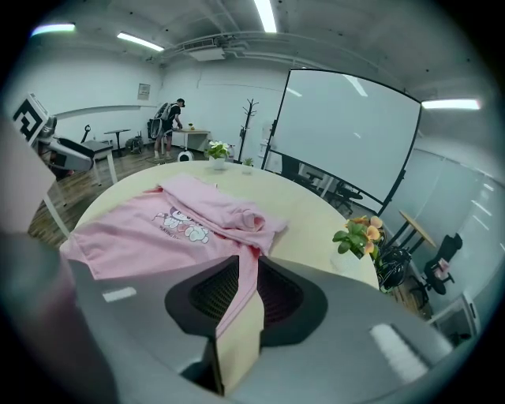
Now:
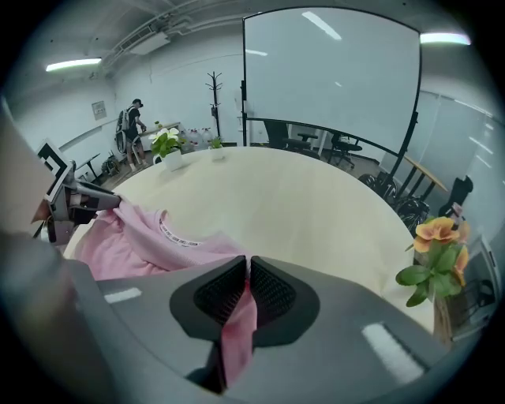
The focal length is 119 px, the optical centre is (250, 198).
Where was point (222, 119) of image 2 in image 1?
[246, 141]
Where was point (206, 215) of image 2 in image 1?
[240, 198]
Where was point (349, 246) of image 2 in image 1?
[313, 233]
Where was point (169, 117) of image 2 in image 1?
[202, 124]
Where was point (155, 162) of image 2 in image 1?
[180, 158]
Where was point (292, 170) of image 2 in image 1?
[292, 193]
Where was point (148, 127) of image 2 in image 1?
[183, 126]
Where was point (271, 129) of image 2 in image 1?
[286, 163]
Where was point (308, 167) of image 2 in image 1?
[303, 194]
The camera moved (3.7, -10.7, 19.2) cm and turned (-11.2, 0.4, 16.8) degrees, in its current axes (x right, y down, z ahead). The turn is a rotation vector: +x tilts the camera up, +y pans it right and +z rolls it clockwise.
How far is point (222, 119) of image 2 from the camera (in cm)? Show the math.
In image 1: (246, 141)
Lens distortion: too large to triangulate
Depth by eye ≈ 240.8 cm
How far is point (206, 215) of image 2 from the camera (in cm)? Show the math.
In image 1: (240, 198)
Lens distortion: small
Corrected for the turn = (240, 198) rotated by (11.2, -0.4, -16.8) degrees = (236, 178)
Disparity in y = 178 − 215 = -37 px
Pixels from centre = 178 − 198 = -20 px
Depth = (focal length × move down − pixels from centre × move ahead) / disparity = (119 × (-10.7) − (-20) × 19.2) / (-37) = (-1273.3 − (-384)) / (-37) = -889.3 / (-37) = 24.0 cm
